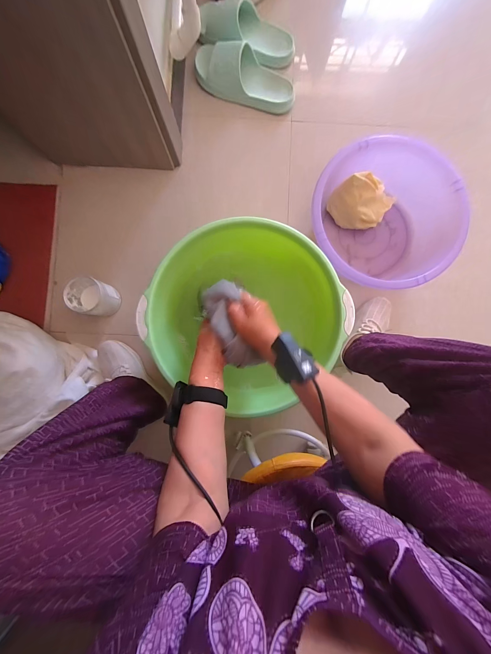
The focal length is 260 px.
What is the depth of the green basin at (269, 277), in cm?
55.7
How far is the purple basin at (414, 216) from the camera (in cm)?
60.6
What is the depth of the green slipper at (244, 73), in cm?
64.3
